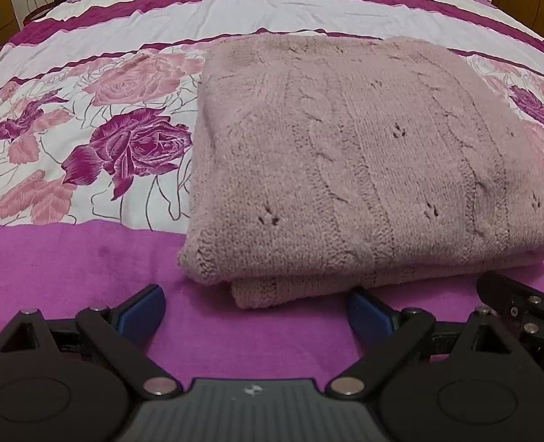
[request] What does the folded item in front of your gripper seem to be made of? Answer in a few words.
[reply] Soft, fuzzy knitted yarn
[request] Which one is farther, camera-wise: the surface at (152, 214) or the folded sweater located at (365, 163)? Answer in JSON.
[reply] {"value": "surface at (152, 214)"}
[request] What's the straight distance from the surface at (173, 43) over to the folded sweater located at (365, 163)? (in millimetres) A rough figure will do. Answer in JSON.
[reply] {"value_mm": 316}
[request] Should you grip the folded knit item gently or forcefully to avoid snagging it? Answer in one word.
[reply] Gently
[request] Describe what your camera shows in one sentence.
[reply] A folded, pale pink knit garment lies on white fabric with pink and purple flowers and a plain purple section, with the black gripper fingers in the foreground.
